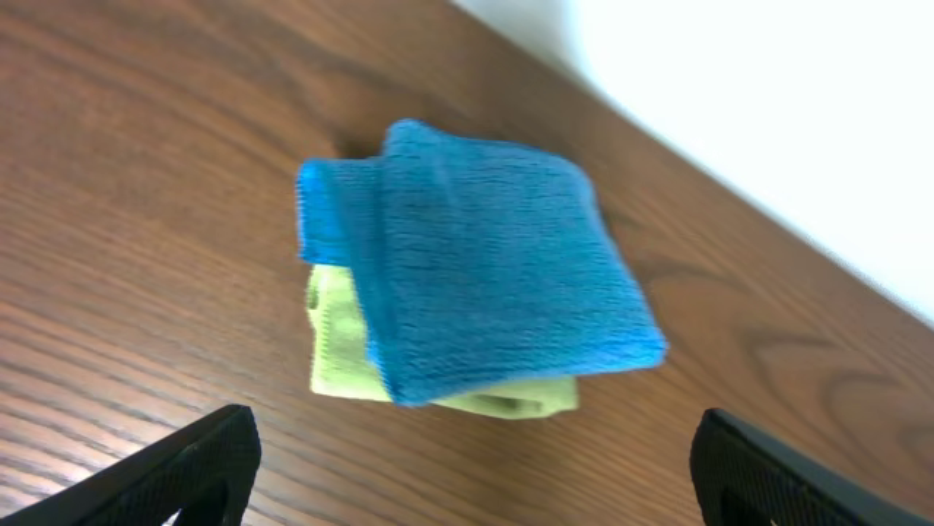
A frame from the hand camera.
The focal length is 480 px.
required lateral move for the lime-green cloth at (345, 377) = Left
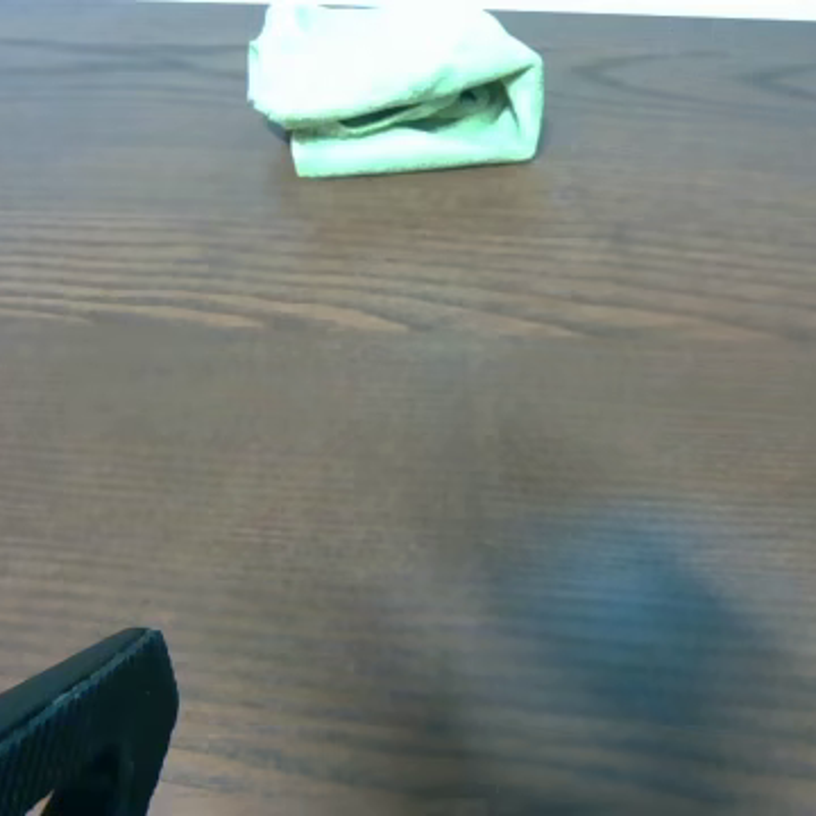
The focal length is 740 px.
required lateral move for the lime-green cloth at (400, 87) = Left
